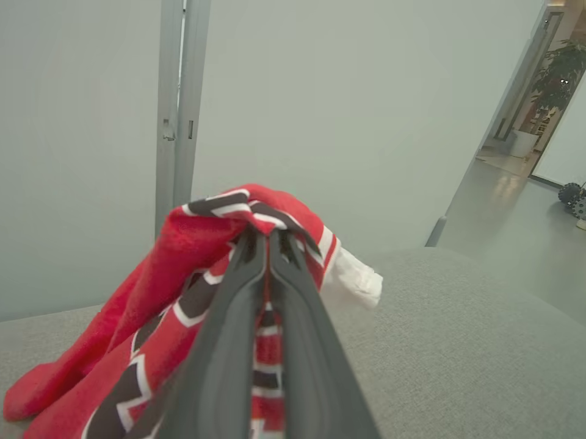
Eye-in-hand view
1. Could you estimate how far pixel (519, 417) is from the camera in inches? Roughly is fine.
~12 inches
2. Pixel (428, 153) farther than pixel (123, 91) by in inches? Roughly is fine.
~20 inches
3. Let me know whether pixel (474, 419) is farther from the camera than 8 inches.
yes
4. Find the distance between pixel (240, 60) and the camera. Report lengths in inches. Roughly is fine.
~20 inches
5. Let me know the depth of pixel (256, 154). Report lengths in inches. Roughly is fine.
~25 inches
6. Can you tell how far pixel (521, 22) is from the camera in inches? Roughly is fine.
~33 inches
